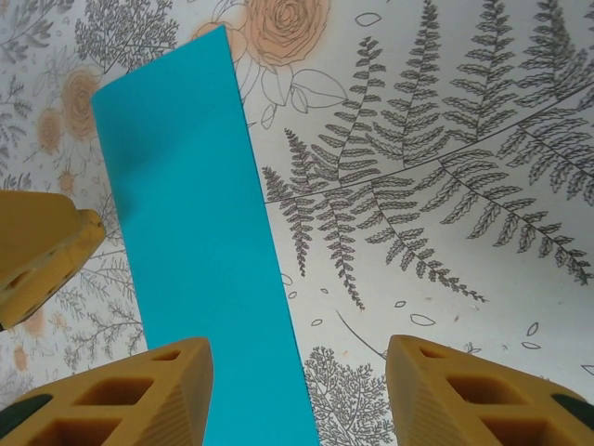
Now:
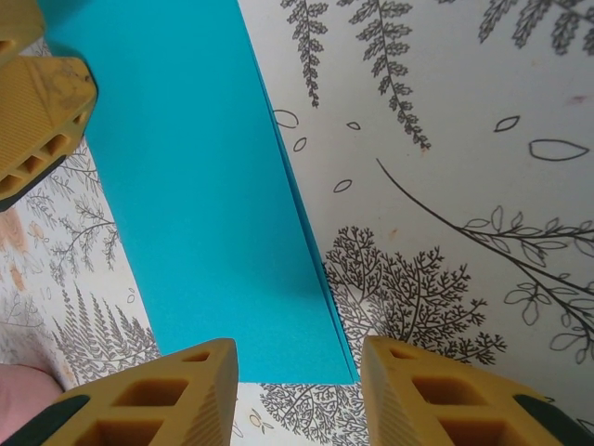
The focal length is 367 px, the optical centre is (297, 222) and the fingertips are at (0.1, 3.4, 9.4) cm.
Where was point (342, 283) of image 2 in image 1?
[314, 381]
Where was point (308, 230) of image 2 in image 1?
[296, 345]
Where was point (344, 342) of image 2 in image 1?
[314, 421]
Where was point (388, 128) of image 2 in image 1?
[343, 295]
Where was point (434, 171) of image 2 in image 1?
[367, 322]
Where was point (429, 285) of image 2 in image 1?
[365, 386]
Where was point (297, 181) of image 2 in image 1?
[291, 315]
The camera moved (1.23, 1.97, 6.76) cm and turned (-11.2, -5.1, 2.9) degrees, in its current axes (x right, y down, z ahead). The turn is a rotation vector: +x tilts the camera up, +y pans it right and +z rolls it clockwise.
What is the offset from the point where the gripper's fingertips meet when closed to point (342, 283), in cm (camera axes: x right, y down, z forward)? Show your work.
Match in image 1: (314, 381)
Lens distortion: small
Corrected for the turn = (314, 381) rotated by (11.2, 5.1, -2.9) degrees = (351, 301)
Shift in y = 301 − 283 = 18 px
Pixels from centre = 301 − 222 = 79 px
Depth = (focal length × move down − pixels from centre × move ahead) / shift = (367 × 1.97 − 79 × 6.76) / 18 = (722.99 − 534.04) / 18 = 188.95 / 18 = 10.5 cm
Right of the camera = (x − centre x) × depth / focal length = (342 − 297) × 10.5 / 367 = 1.3 cm
Down from the camera = (y − centre y) × depth / focal length = (283 − 222) × 10.5 / 367 = 1.7 cm
From the fingertips = (right, down, depth) − fingertips = (1.3, 1.7, 10.5) − (0.1, 3.4, 9.4) = (1.2, -1.7, 1.1) cm
Between the fingers? no
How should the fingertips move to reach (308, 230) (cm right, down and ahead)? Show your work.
Match in image 1: (296, 345)
Lens distortion: small
Corrected for the turn = (296, 345) rotated by (11.2, 5.1, -2.9) degrees = (332, 269)
Shift in y = 269 − 230 = 39 px
Pixels from centre = 269 − 222 = 47 px
Depth = (focal length × move down − pixels from centre × move ahead) / shift = (367 × 1.97 − 47 × 6.76) / 39 = (722.99 − 317.72) / 39 = 405.27 / 39 = 10.4 cm
Right of the camera = (x − centre x) × depth / focal length = (308 − 297) × 10.4 / 367 = 0.3 cm
Down from the camera = (y − centre y) × depth / focal length = (230 − 222) × 10.4 / 367 = 0.2 cm
From the fingertips = (right, down, depth) − fingertips = (0.3, 0.2, 10.4) − (0.1, 3.4, 9.4) = (0.2, -3.2, 1.0) cm
Between the fingers? no
